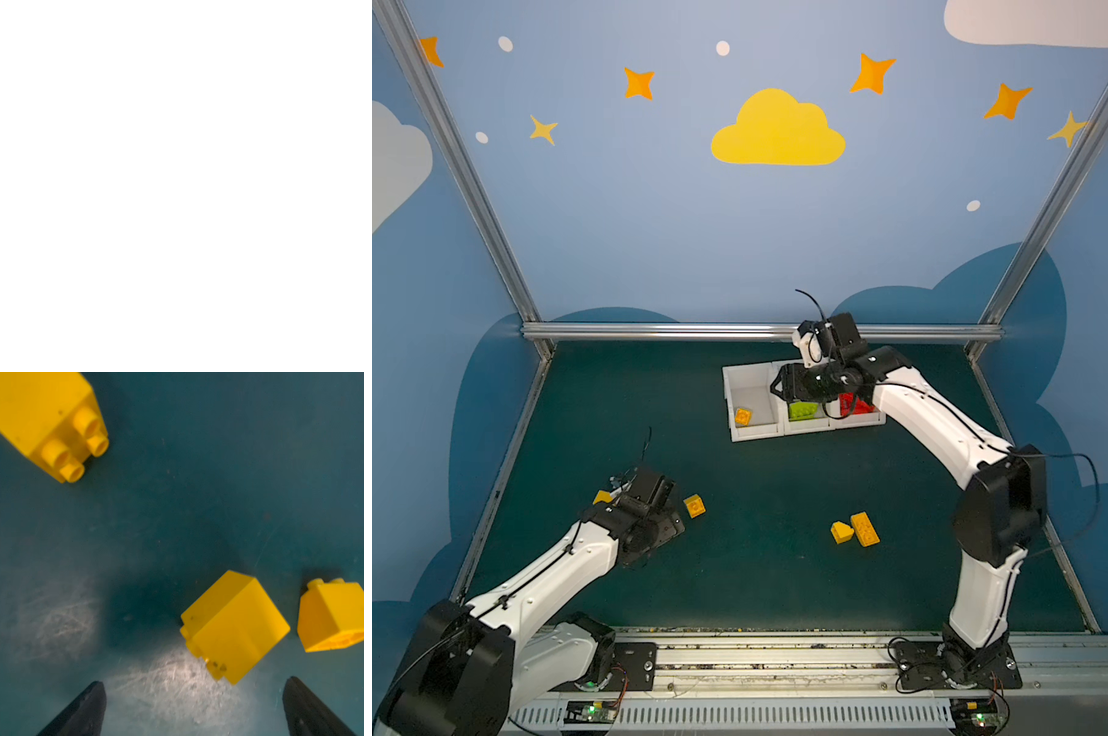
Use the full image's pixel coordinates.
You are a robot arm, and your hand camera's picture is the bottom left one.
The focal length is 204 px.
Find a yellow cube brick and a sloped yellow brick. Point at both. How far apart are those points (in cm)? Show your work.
Yellow cube brick: at (235, 627), depth ~ 9.2 cm
Sloped yellow brick: at (340, 616), depth ~ 11.1 cm
Gap in the image plane ~ 6.1 cm
Depth gap = 11.1 - 9.2 = 1.9 cm
Distance = sqrt(gap in the image plane**2 + depth gap**2) = sqrt(6.1**2 + 1.9**2) = 6.4 cm
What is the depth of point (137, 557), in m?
0.109
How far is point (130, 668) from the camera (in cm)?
11.5
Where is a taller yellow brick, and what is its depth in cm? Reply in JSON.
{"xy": [30, 413], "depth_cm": 6.7}
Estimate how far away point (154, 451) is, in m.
0.104
